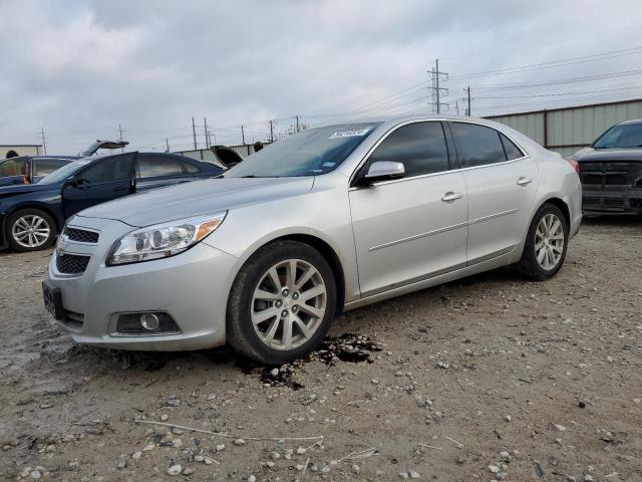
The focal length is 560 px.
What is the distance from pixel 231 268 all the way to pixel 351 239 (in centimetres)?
85

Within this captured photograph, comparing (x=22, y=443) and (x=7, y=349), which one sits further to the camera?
(x=7, y=349)

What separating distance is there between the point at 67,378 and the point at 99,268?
82 cm

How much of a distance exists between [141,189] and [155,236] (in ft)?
18.1

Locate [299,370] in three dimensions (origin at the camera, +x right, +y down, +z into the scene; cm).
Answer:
(-12, 75, 324)

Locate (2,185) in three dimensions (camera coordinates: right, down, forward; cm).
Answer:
(-633, -111, 1113)

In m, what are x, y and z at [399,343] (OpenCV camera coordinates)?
(0.51, 0.67, 3.63)

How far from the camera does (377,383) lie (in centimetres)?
304

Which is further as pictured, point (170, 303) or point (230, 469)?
point (170, 303)

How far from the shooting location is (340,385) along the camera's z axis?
9.95 ft

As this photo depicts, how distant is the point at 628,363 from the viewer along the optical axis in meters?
3.19

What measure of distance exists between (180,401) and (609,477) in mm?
2008

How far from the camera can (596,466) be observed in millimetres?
2238

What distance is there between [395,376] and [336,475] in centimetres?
98

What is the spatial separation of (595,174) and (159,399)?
728 cm

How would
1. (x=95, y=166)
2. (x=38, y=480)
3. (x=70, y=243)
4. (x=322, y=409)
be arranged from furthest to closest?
(x=95, y=166) → (x=70, y=243) → (x=322, y=409) → (x=38, y=480)

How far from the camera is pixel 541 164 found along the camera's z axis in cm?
488

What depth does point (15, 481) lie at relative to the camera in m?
2.26

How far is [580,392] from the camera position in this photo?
9.39 feet

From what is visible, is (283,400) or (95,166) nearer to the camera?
(283,400)

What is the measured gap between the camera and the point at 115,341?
2.99m

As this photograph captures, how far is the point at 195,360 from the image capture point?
3441 mm

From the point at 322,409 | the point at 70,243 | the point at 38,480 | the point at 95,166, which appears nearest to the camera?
the point at 38,480
